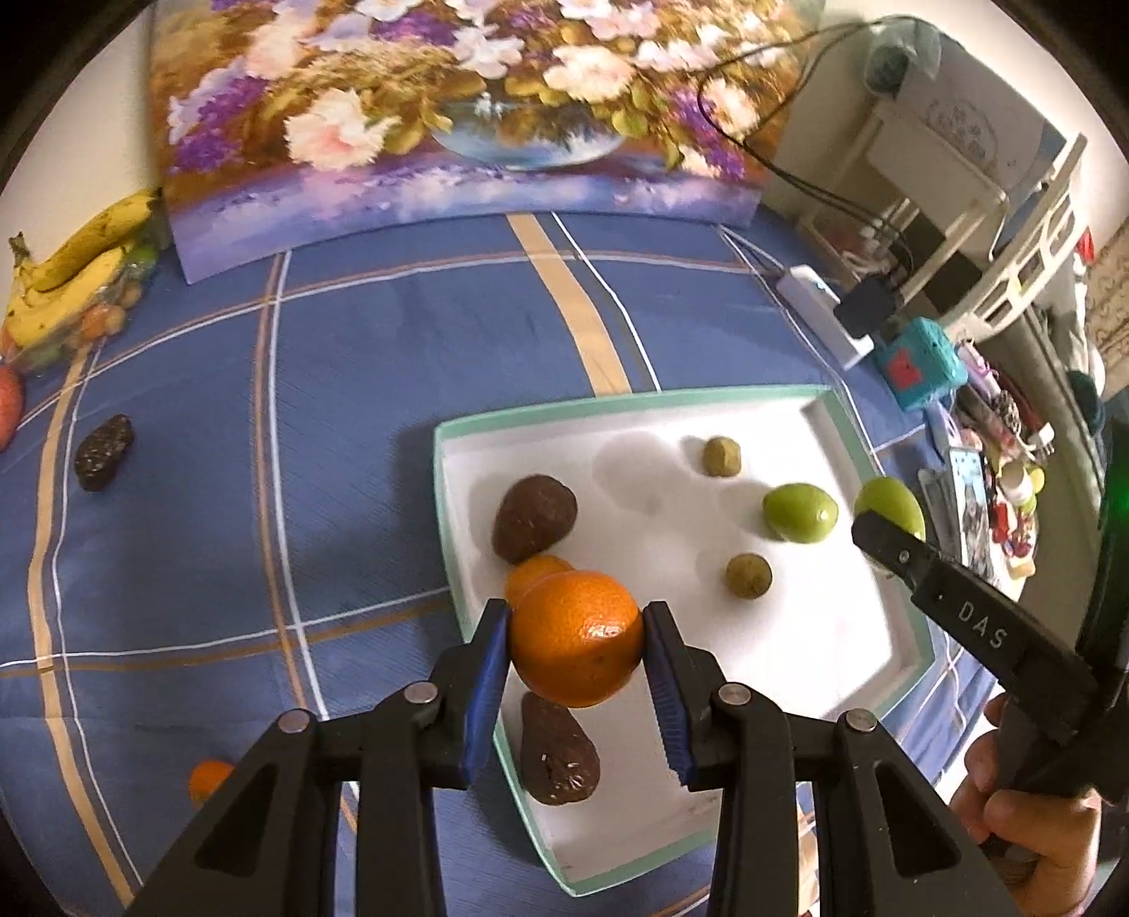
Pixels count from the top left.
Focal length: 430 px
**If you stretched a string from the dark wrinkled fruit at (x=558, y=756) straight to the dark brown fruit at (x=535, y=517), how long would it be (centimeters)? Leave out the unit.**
10.5

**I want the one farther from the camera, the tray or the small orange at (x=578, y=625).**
tray

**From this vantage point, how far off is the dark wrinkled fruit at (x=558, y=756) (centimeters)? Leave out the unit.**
15.5

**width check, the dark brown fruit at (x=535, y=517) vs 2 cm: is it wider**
yes

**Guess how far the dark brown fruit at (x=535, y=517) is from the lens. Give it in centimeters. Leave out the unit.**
19.1

